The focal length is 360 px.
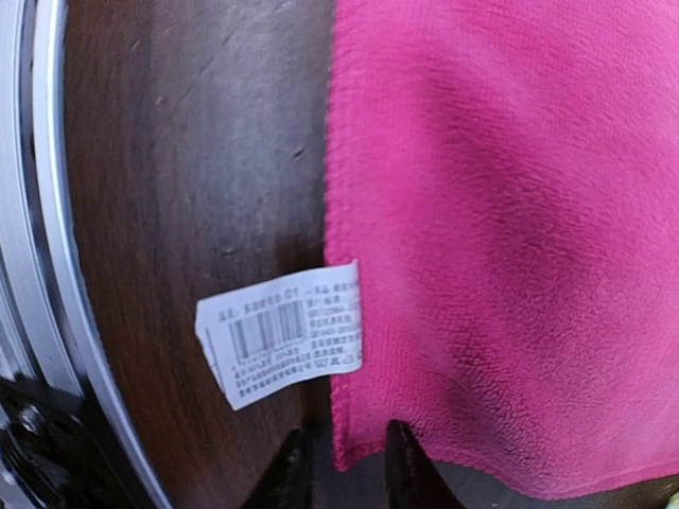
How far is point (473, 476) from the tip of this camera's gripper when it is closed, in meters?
0.047

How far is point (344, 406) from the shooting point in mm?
86

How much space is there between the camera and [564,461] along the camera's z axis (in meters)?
0.092

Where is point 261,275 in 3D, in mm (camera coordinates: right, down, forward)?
(-19, 5, 79)

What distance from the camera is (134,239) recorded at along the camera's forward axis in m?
0.078

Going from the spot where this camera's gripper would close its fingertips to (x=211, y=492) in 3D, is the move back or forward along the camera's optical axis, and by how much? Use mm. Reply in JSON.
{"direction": "forward", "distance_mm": 23}

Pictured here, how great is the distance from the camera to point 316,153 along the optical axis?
0.226 ft

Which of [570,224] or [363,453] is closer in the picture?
[570,224]

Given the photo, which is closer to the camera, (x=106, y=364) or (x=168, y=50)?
(x=168, y=50)

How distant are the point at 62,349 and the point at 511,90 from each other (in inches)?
5.90

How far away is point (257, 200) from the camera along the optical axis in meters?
0.073

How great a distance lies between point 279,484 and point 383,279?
4.9 cm

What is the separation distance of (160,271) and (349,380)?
0.053 m

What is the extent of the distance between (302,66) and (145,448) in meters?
0.138

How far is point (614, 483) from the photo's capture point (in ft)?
0.308

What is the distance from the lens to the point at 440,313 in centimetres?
7.8

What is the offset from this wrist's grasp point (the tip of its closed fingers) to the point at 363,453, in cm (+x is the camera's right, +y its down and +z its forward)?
(0.4, 0.4, 0.2)

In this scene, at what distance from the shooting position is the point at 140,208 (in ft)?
0.247

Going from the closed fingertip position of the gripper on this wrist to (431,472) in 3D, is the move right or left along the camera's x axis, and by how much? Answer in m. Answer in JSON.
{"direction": "right", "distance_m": 0.017}

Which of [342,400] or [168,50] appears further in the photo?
[342,400]

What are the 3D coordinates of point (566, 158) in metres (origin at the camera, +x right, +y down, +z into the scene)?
(0.046, -0.020, 0.064)

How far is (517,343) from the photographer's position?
7.9 cm

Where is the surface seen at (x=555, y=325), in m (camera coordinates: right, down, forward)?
(0.051, 0.018, 0.076)

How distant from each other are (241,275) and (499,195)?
0.192ft

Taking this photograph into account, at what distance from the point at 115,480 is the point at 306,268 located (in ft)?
0.458
